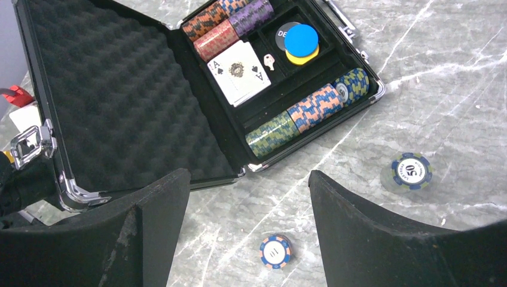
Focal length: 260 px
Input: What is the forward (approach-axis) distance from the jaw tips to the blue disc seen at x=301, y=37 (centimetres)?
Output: 29.0 cm from the fingertips.
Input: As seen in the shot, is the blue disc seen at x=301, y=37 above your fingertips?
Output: Yes.
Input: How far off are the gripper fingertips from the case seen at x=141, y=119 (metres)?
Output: Around 0.194 m, I'd say.
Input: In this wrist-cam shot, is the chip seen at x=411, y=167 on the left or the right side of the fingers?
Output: Right, as far as I can tell.
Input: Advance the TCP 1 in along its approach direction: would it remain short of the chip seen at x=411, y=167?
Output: yes
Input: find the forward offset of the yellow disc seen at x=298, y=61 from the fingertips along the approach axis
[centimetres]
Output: 26.5 cm in the pointing direction.
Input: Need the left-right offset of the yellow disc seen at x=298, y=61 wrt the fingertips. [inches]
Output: I'd say 2.6 in right.
